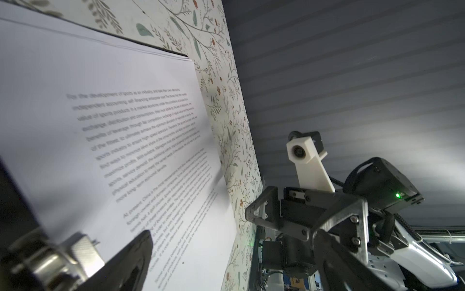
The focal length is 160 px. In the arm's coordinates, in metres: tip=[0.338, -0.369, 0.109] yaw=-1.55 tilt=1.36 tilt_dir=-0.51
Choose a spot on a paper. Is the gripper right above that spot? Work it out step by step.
Paper: at (109, 153)
Where the gripper would land: (121, 243)
Error right in the picture ≈ -0.033 m
Error up in the picture ≈ 0.055 m
Picture right, in the arm's axes = (cos(yaw), sin(yaw)) = (cos(-1.55), sin(-1.55)) = (0.021, -1.000)
Picture up, in the arm's axes = (-sin(yaw), cos(yaw)) = (1.000, 0.021)
Move = error right * picture right + error up * picture up = -0.033 * (0.021, -1.000) + 0.055 * (1.000, 0.021) = (0.054, 0.034) m
Goal = tip + move = (0.338, -0.369) + (0.054, 0.034) = (0.392, -0.335) m
Length of the move = sqrt(0.054^2 + 0.034^2) = 0.064 m
Lined up (within 0.02 m)? 0.064 >= 0.02, so no
